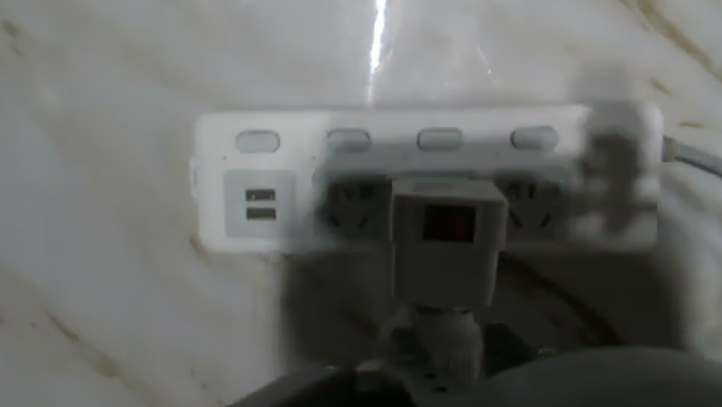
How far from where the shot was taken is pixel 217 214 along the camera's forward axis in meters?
0.307

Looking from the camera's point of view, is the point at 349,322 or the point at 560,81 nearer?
the point at 560,81

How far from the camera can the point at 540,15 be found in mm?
321

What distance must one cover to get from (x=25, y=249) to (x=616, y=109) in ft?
0.982

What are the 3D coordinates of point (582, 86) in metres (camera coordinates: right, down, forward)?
(0.108, -0.057, 0.327)

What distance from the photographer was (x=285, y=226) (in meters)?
0.308

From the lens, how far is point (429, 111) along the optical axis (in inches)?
11.76

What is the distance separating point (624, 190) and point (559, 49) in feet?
0.244

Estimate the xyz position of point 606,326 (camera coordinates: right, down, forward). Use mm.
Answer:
(126, 63, 352)

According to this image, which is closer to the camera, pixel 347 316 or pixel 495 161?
pixel 495 161

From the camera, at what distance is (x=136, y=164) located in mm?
335

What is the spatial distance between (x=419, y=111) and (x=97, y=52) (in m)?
0.162

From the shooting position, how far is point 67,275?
0.347 metres

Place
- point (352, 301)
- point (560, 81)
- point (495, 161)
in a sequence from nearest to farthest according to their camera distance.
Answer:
point (495, 161) → point (560, 81) → point (352, 301)

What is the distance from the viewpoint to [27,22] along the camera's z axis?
322mm

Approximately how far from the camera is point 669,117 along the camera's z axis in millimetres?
330

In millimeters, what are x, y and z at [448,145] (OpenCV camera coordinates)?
(39, -26, 301)

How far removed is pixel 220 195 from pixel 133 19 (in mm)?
99

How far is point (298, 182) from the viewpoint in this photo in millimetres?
304

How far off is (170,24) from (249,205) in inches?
3.91

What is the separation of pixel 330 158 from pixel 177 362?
146 millimetres

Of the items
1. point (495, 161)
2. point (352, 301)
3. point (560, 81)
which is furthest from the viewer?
point (352, 301)
